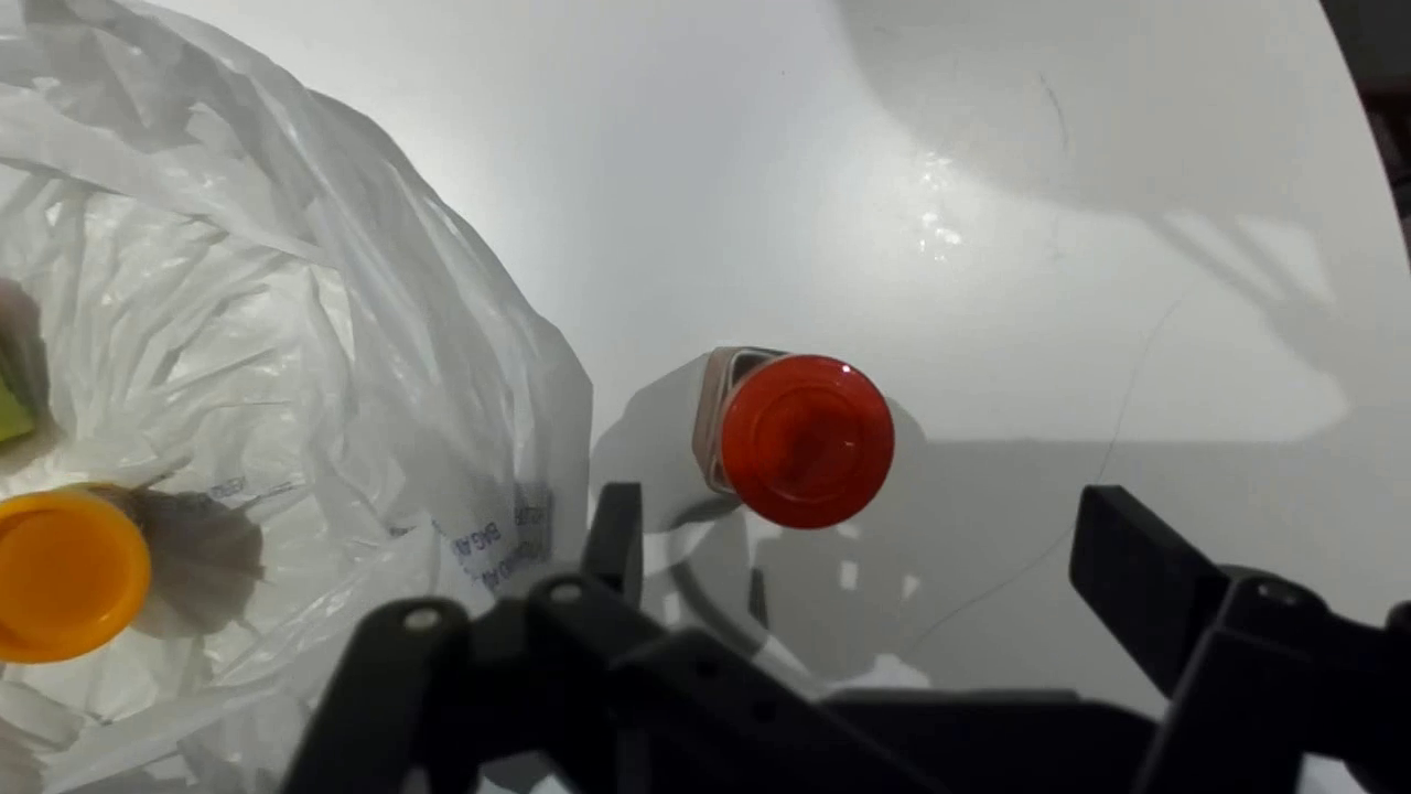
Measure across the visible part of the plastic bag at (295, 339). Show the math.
True size ~ 19.9 cm
Opposite edges: (295, 82), (295, 733)
Apparent size = 733 - 82 = 651 px
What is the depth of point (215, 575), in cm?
29.3
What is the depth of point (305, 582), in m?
0.296
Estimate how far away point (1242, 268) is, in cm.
31.7
